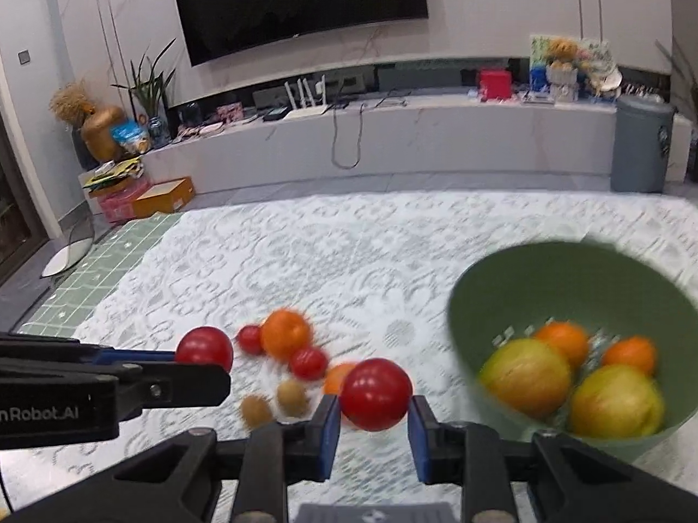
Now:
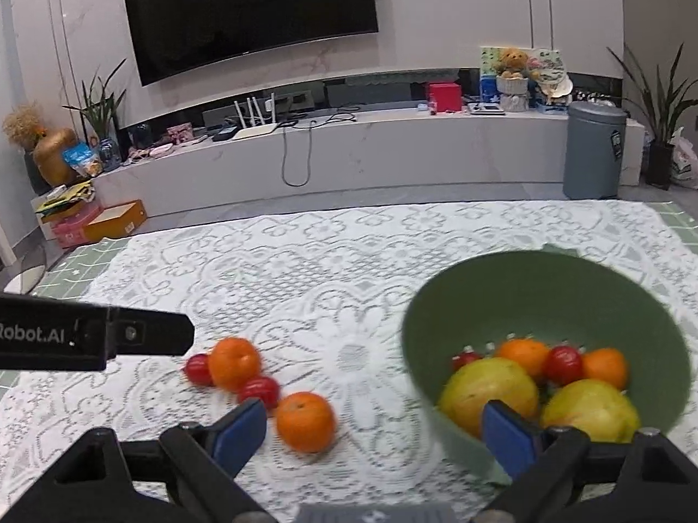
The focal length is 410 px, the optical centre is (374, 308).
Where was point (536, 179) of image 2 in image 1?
[585, 171]
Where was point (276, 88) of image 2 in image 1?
[327, 71]
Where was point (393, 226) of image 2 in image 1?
[443, 210]
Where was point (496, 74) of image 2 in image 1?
[546, 64]
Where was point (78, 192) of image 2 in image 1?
[127, 168]
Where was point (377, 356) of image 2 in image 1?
[423, 333]
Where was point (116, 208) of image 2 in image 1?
[165, 184]
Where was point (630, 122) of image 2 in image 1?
[677, 118]
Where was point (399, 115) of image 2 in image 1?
[449, 101]
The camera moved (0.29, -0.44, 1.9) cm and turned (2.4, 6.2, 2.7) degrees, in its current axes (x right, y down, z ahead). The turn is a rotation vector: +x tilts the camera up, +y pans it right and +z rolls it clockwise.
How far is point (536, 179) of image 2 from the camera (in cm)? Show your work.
Same point in image 1: (585, 171)
Lens distortion: too large to triangulate
Depth by eye ≈ 167.8 cm
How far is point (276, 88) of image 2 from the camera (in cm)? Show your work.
Same point in image 1: (327, 71)
Lens distortion: too large to triangulate
Depth by eye ≈ 174.5 cm
